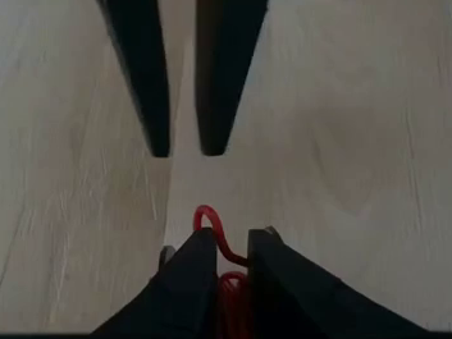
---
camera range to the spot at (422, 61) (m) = 0.20
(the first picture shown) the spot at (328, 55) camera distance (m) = 0.21
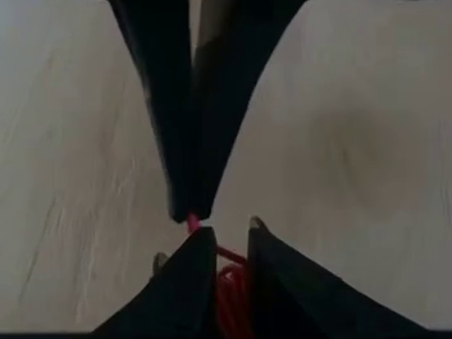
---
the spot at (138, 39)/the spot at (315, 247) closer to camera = spot at (138, 39)
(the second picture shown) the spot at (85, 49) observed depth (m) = 0.22
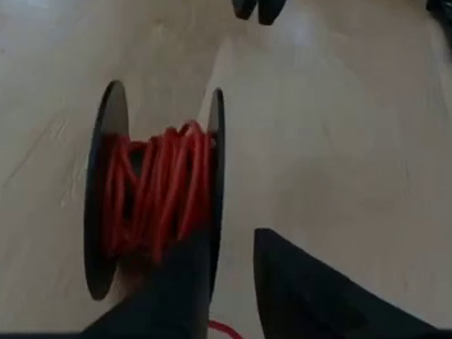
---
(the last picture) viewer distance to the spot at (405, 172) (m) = 0.20
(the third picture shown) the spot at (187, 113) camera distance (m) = 0.21
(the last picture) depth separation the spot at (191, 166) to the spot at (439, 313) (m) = 0.04
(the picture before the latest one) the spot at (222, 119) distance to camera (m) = 0.11
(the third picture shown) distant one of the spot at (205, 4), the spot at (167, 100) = spot at (205, 4)
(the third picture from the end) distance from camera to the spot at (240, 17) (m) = 0.09
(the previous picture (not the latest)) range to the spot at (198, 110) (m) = 0.11
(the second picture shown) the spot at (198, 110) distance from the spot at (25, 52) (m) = 0.17
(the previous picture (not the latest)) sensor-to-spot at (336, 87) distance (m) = 0.20
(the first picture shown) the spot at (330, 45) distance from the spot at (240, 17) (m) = 0.13
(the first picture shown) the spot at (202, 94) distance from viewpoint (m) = 0.10
